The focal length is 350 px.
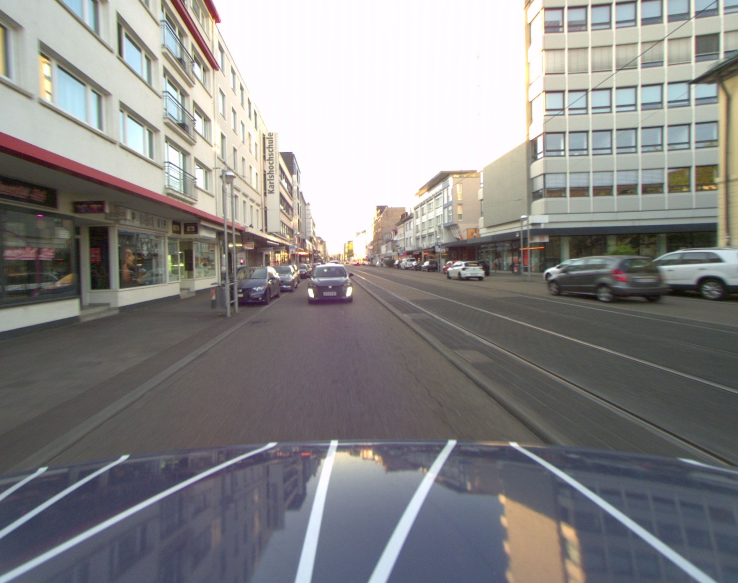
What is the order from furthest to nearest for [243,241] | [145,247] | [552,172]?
[552,172] → [243,241] → [145,247]

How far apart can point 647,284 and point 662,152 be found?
24.4 m

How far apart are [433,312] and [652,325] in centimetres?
492

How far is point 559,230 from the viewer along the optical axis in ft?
88.9

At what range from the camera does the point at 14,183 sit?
6.25 metres

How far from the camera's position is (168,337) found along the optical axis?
7672 millimetres

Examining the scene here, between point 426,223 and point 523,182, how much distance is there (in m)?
33.3

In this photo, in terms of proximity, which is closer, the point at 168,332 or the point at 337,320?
the point at 168,332

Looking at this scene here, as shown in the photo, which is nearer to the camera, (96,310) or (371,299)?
(96,310)

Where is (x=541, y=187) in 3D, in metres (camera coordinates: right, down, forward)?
(13.55, -8.41, 28.95)

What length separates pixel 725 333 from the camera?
776 centimetres

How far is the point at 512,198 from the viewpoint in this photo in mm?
32610

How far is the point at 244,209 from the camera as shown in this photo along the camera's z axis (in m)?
25.2

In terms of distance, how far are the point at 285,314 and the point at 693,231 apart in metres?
31.9

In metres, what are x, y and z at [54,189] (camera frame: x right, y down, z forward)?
(-6.91, -2.23, 6.81)

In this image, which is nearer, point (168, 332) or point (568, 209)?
point (168, 332)

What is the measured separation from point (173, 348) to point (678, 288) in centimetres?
1385

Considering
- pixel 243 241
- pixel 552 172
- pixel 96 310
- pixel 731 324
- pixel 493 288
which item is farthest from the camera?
pixel 552 172

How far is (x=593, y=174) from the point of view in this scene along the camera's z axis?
28339 millimetres

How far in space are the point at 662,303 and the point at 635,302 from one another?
2.36ft

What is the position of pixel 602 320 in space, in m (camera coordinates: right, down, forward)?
(5.60, 0.66, 9.22)

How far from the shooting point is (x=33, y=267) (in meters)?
7.06

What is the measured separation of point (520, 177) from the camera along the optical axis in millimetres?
31132
